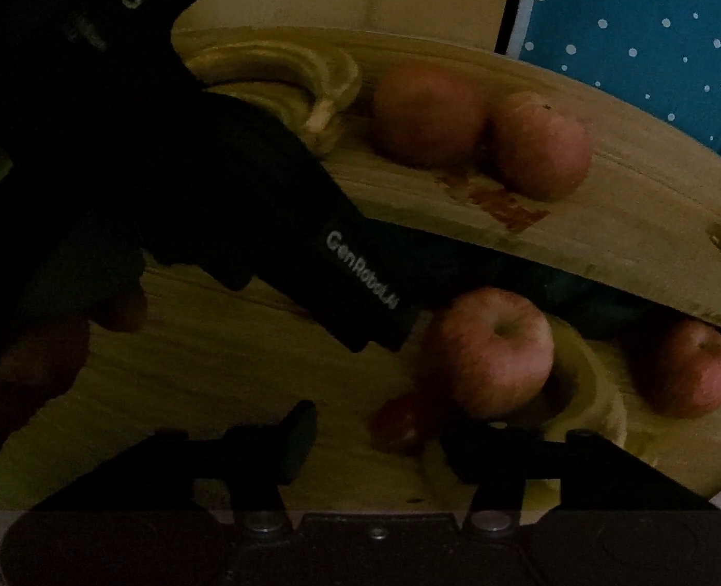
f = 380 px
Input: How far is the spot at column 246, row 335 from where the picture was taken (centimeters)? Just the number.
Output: 21.1
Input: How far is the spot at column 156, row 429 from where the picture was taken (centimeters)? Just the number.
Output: 16.7
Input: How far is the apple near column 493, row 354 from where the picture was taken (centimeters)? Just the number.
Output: 15.5
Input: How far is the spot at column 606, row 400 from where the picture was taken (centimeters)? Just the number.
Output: 14.0
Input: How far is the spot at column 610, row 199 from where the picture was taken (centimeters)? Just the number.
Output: 22.4
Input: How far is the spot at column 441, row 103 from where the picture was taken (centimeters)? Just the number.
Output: 18.6
